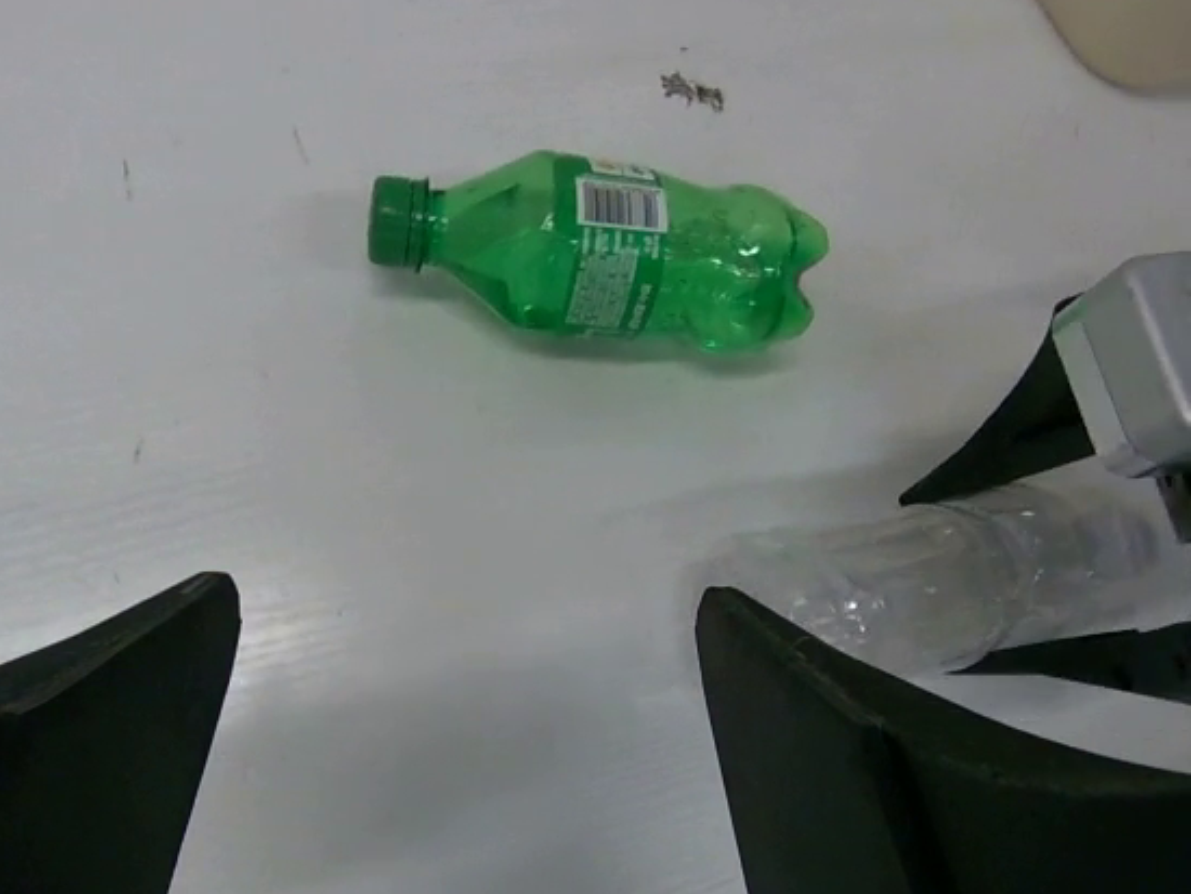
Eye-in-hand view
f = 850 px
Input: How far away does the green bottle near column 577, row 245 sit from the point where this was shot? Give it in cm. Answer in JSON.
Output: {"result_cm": 27.6}
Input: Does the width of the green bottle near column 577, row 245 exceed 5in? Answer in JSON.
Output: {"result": false}
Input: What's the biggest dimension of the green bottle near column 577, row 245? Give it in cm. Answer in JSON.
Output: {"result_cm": 15.2}
